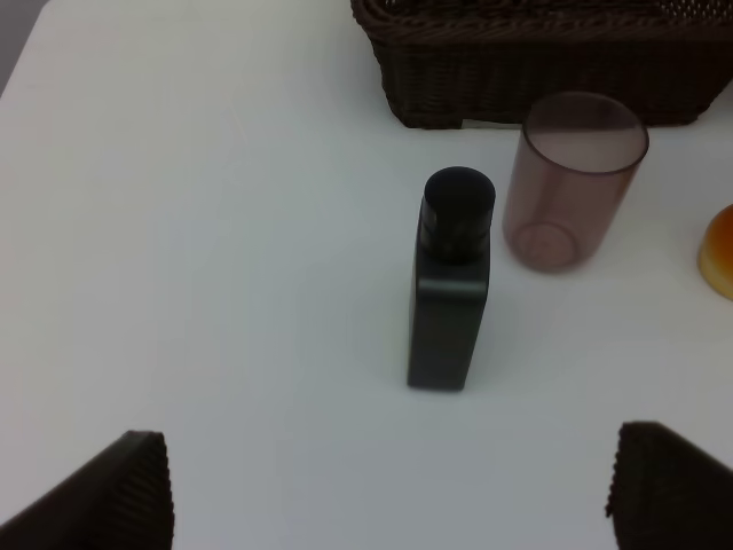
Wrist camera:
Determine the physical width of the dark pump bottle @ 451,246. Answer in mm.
34 mm
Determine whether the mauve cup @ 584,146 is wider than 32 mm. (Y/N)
Y
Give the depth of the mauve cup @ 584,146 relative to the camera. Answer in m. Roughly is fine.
0.40 m
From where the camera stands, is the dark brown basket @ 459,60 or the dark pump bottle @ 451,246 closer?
the dark pump bottle
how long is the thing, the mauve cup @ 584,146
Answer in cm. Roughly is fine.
11 cm
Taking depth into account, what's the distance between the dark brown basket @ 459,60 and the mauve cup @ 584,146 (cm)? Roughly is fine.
10 cm
